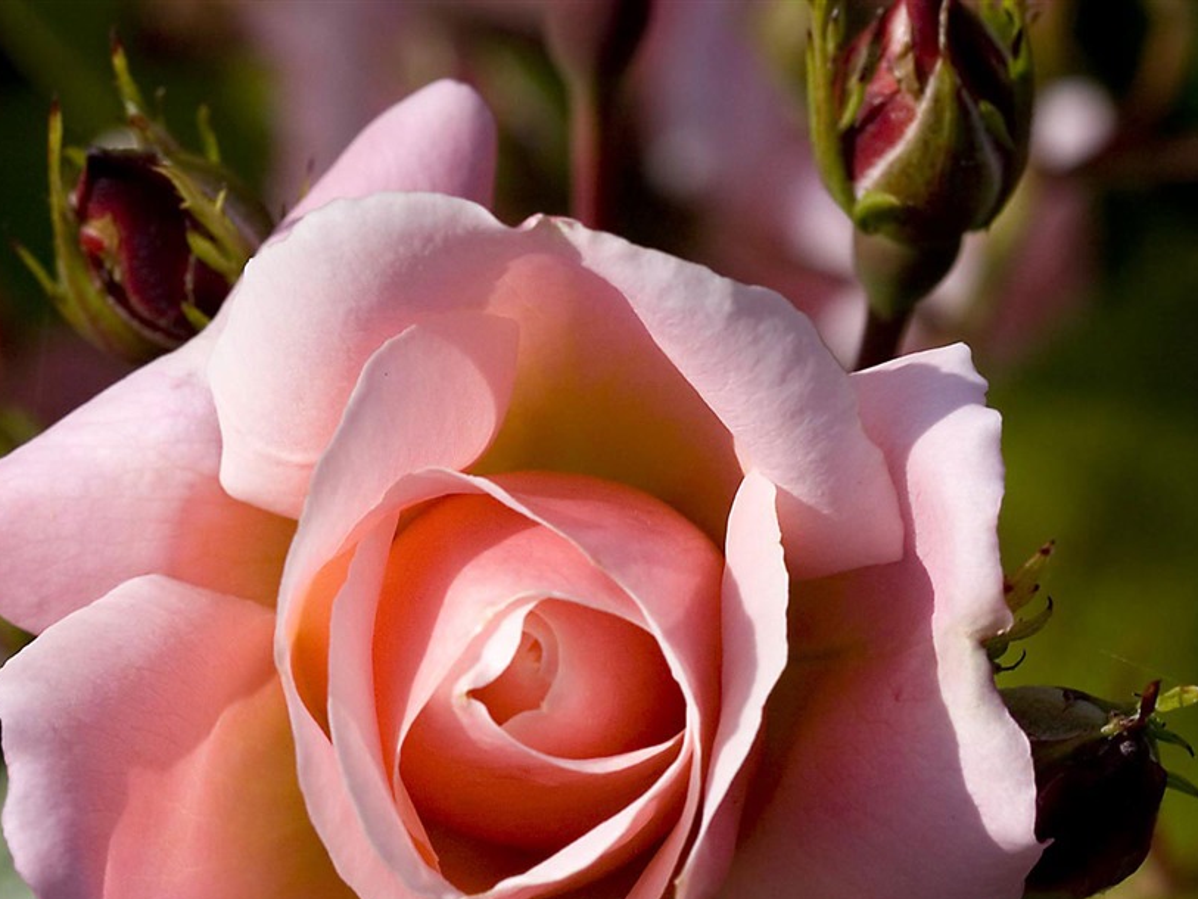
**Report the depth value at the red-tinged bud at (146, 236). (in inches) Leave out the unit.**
9.0

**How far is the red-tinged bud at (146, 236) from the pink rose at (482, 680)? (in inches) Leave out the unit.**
2.0

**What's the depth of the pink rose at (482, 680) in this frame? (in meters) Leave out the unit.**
0.201

